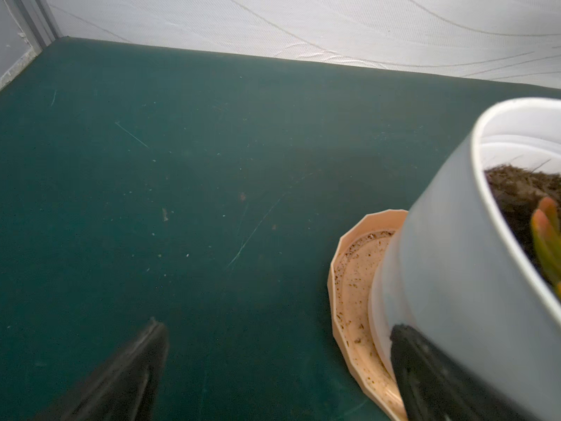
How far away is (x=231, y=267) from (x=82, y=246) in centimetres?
10.5

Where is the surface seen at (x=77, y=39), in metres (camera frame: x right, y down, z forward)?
(-0.279, -0.221, 0.316)

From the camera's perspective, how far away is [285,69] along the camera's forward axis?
33.4 cm

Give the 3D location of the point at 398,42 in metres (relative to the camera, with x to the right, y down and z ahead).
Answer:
(0.185, -0.248, 0.364)

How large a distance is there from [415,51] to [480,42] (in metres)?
0.102

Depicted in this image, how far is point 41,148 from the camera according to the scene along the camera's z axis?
0.674ft

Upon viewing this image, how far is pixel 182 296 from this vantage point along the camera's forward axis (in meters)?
0.152

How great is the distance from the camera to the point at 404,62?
0.385 meters

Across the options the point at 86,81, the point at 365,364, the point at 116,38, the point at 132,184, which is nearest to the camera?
the point at 365,364

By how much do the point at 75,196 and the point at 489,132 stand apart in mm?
261

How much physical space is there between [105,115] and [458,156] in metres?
0.295

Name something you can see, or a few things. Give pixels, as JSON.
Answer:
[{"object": "peach saucer", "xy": [350, 291]}, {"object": "white pot", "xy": [455, 273]}]

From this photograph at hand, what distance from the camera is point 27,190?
0.596 feet

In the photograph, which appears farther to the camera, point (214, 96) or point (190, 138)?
point (214, 96)

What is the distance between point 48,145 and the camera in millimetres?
208

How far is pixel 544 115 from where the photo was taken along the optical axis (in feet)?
0.314

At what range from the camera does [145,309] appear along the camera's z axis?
0.474 feet

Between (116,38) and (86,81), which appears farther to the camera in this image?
(116,38)
